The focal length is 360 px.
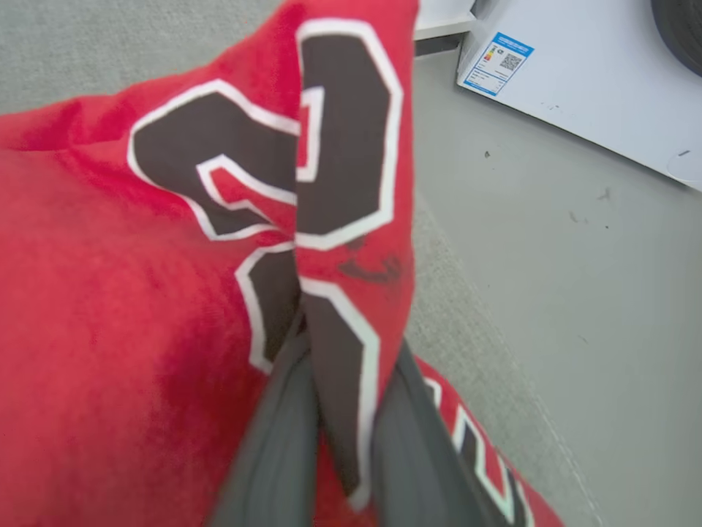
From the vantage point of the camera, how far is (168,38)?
151mm

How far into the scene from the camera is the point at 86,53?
134 mm

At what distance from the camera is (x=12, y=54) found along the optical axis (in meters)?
0.12

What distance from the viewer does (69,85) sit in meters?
0.13

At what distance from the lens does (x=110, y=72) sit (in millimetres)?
133

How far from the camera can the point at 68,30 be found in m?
0.14

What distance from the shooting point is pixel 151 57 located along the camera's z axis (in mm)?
143

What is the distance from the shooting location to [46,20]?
0.14 meters
